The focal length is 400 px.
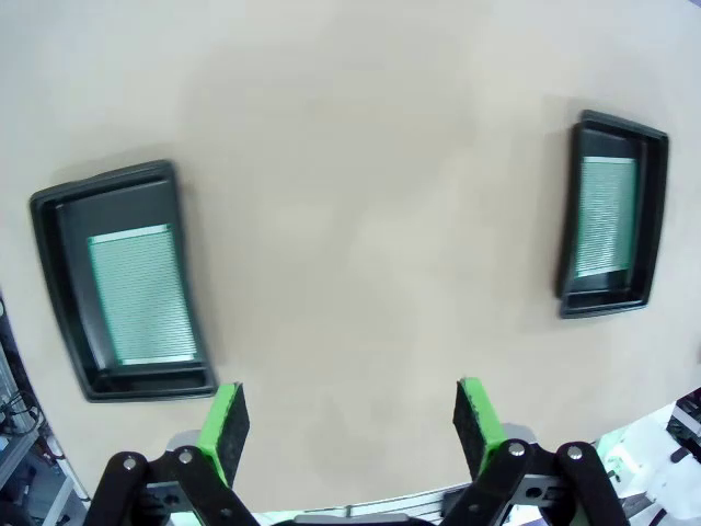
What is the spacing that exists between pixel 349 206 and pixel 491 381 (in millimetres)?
228

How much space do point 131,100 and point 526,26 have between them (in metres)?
0.338

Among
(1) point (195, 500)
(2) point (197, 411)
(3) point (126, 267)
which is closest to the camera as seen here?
(1) point (195, 500)

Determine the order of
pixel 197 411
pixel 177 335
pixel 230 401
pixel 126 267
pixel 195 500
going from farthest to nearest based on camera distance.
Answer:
pixel 197 411
pixel 177 335
pixel 126 267
pixel 230 401
pixel 195 500

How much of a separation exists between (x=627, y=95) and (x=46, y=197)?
540 mm

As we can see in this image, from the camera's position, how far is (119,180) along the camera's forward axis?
0.813ft

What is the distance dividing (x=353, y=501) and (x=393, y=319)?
0.233 m

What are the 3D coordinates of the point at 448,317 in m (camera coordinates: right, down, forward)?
(0.088, 0.044, 0.344)

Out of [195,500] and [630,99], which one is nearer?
[195,500]

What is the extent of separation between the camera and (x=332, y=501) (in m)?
0.394

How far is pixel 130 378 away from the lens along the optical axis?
312 mm

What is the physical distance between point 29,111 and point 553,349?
0.560 meters

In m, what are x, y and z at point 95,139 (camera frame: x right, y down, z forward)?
(-0.206, -0.104, 0.261)

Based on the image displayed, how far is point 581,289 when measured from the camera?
1.162 feet

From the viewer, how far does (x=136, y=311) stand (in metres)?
0.303

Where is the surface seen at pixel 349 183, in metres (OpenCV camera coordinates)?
(0.000, -0.066, 0.300)

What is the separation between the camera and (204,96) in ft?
0.874

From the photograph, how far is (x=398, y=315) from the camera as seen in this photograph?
0.337m

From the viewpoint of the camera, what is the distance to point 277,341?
329mm

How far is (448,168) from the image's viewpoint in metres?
0.307

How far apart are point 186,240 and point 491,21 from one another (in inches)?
12.35

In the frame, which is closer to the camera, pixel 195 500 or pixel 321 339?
pixel 195 500

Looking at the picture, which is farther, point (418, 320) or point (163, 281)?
point (418, 320)
